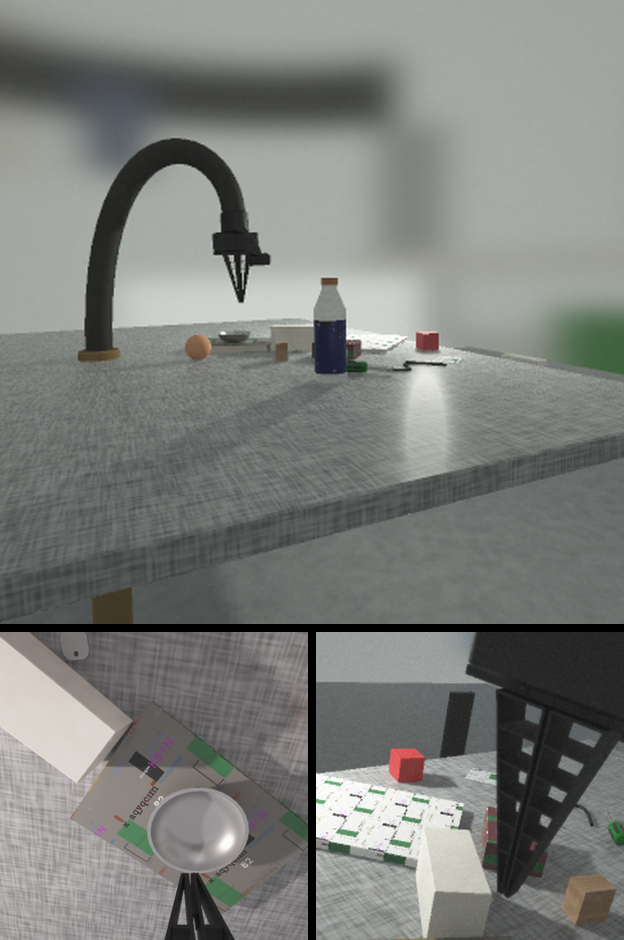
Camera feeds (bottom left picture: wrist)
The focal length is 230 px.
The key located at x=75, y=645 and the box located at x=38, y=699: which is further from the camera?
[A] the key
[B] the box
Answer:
A
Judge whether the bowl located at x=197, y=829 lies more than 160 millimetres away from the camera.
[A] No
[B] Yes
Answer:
B
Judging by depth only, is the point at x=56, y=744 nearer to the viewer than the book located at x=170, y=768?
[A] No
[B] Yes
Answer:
B
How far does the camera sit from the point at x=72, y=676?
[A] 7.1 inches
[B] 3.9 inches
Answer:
A
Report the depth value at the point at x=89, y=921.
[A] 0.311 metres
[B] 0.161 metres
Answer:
A
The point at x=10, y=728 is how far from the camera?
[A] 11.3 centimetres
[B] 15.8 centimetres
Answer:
B
